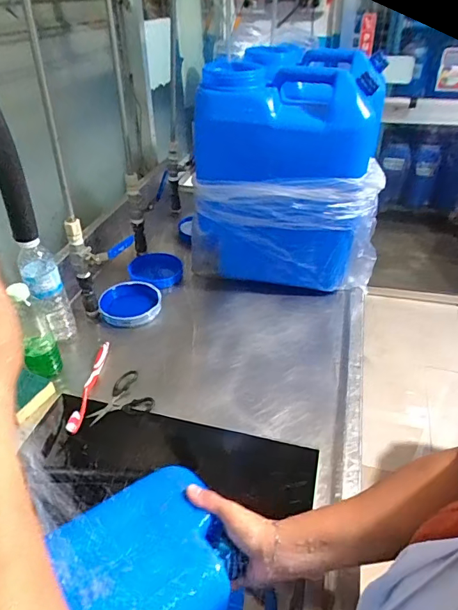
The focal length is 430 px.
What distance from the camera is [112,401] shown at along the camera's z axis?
70.9cm

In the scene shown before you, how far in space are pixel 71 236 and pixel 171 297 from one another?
0.821ft

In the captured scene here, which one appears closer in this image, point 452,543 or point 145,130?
point 452,543

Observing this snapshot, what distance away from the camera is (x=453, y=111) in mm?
2118

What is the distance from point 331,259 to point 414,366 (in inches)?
54.92

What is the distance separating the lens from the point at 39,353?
28.18 inches

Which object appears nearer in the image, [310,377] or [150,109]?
[310,377]

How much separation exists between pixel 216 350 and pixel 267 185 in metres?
0.32

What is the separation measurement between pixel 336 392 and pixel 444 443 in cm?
169.7

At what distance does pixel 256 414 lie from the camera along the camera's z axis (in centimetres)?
69.1

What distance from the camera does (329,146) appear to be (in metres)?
0.82

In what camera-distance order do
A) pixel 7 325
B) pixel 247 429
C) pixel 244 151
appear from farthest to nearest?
1. pixel 244 151
2. pixel 247 429
3. pixel 7 325

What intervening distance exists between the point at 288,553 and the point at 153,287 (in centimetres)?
60.2

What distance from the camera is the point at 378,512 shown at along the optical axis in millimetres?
447

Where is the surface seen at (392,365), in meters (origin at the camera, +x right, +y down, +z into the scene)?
(0.769, 0.284, 2.044)

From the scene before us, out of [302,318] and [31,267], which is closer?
[31,267]

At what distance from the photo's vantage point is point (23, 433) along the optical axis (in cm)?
66.3

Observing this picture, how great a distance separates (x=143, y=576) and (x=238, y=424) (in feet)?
0.89

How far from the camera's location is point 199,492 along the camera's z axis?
1.661 ft

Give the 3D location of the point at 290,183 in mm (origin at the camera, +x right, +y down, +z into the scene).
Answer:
(114, -224, 803)

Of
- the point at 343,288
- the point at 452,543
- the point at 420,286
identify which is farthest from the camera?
the point at 420,286

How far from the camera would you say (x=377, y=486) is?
1.538 feet

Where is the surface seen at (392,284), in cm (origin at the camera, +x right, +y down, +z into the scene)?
(97.0, -12.3, 258.0)
